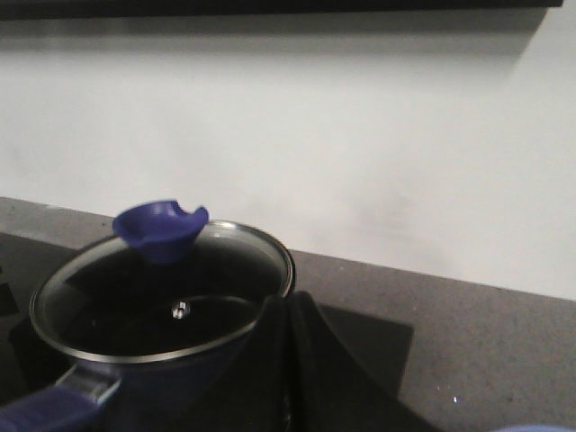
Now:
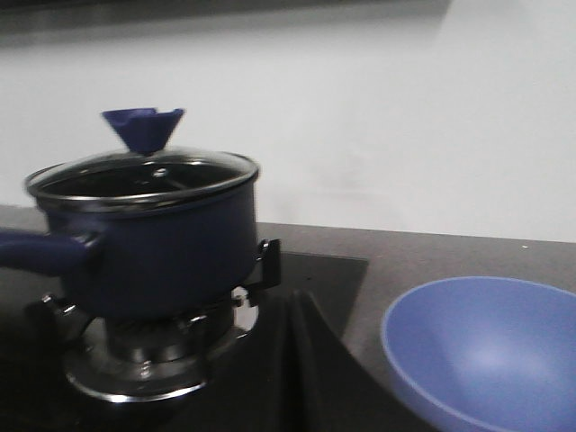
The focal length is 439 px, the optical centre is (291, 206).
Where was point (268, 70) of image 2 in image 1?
[306, 95]
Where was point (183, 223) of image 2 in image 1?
[206, 379]
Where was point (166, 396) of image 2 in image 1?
out of view
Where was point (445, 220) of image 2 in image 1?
[502, 268]
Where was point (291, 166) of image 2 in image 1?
[328, 198]
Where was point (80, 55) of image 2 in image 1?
[99, 65]
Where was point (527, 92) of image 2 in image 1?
out of view
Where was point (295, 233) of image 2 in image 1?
[331, 272]
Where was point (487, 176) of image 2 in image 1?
[557, 228]
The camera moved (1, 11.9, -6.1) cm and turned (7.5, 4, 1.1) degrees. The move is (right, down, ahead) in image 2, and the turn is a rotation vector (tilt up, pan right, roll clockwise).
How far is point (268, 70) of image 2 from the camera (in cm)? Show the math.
Match in image 1: (306, 95)
Lens distortion: small
Without the rotation = (306, 95) rotated by (-7.5, -4, -1.1) degrees = (274, 155)
Parallax in y = 155 - 70 = 85 px
Pixels from centre = 155 - 206 = -51 px
Depth = (focal length * move down - pixels from centre * move ahead) / parallax = (439 * 11.9 - (-51) * (-6.1)) / 85 = (5224.1 - 311.1) / 85 = 4913 / 85 = 57.8 cm
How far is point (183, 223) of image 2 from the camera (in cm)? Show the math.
Match in image 1: (206, 379)
Lens distortion: small
Without the rotation = (206, 379) rotated by (-7.5, -4, -1.1) degrees = (171, 455)
Parallax in y = 455 - 223 = 232 px
Pixels from centre = 455 - 206 = 249 px
Depth = (focal length * move down - pixels from centre * move ahead) / parallax = (439 * 11.9 - 249 * (-6.1)) / 232 = (5224.1 - (-1518.9)) / 232 = 6743 / 232 = 29.1 cm
